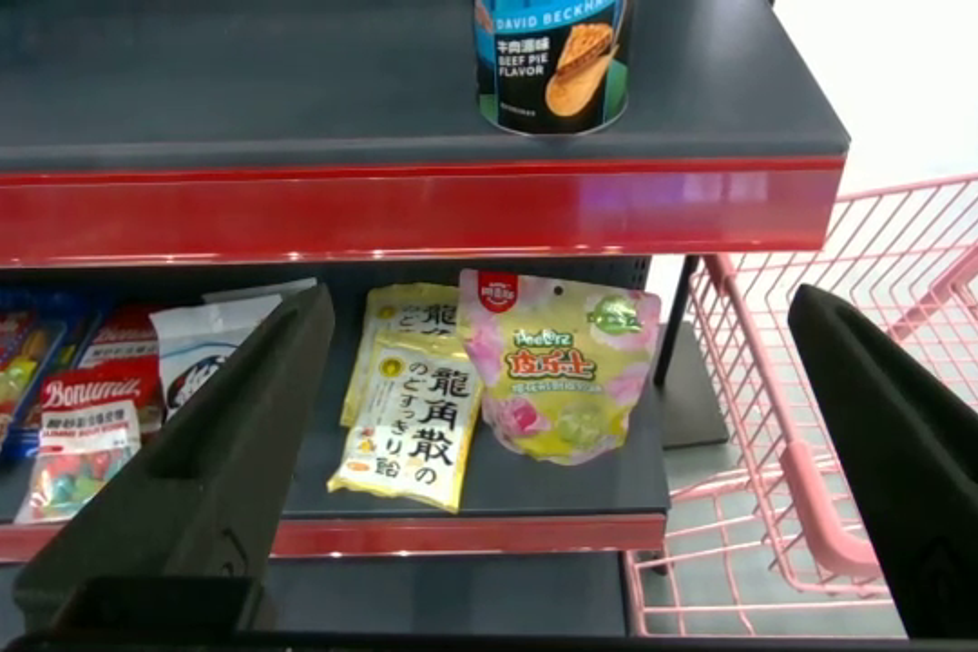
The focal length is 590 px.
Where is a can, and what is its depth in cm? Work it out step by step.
Pixel: (553, 44)
Endpoints: (477, 67), (627, 67)
Span in the image = 627 - 477 = 150 px
Physical span ~ 6.2 cm
Depth = focal length * physical span / span in the image = 590 * 6.2 / 150 = 24.4 cm
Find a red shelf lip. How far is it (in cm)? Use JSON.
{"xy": [335, 536], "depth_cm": 59.3}
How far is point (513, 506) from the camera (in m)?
0.59
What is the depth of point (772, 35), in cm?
29.6
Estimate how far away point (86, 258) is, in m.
0.29
